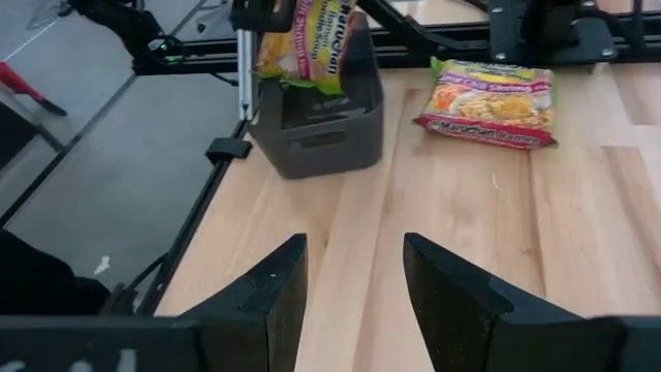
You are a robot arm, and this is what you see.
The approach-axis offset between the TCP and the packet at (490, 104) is 25.8 cm.
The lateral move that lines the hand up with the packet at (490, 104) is 15.7 cm right.
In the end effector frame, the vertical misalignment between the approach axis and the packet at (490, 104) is 1.7 cm up.
